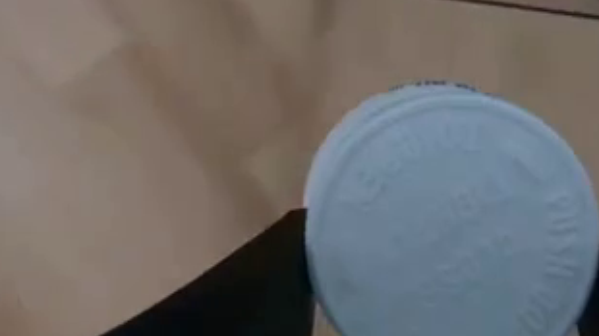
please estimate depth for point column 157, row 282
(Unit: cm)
30.5
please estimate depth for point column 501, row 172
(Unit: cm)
8.3
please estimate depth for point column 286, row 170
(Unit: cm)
30.3
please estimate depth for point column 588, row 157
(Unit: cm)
25.3
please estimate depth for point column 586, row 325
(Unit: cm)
9.2
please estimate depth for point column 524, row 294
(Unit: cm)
8.5
